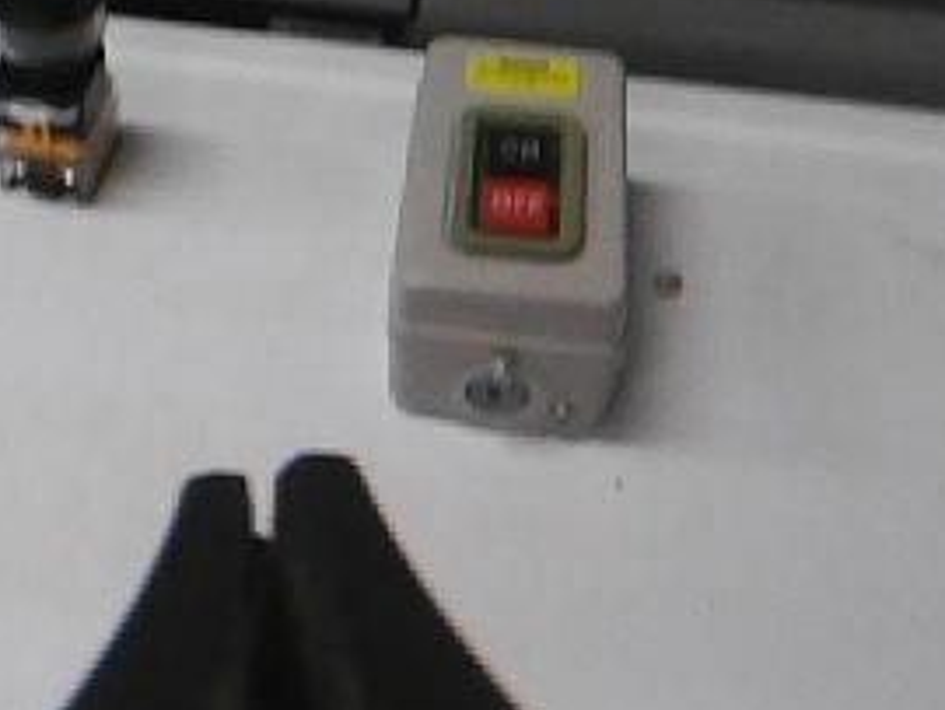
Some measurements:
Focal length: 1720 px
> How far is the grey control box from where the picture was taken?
16.6in.
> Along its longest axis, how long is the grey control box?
4.3in.
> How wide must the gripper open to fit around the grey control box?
2.2in.
